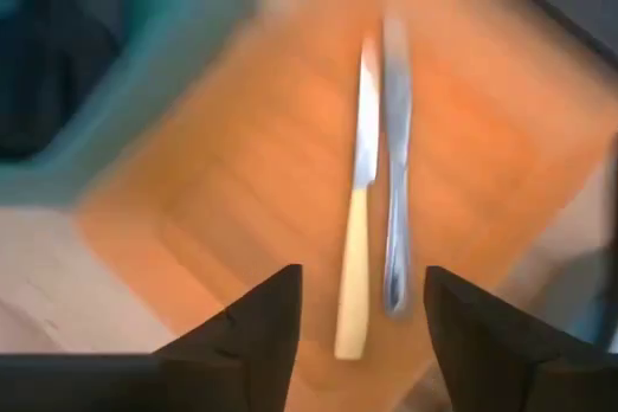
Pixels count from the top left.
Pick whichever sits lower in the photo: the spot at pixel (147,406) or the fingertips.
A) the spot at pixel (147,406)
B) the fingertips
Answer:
A)
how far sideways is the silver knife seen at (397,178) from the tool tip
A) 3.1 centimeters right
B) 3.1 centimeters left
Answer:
A)
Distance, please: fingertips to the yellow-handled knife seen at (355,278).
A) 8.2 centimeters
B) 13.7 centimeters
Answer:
B)
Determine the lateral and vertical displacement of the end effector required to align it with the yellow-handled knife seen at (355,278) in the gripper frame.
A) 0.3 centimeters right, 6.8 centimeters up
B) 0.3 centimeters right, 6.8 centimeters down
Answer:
B)
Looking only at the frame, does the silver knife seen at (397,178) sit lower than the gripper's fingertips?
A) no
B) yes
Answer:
A)
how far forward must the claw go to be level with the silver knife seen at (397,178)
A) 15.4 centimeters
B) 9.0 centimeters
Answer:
A)
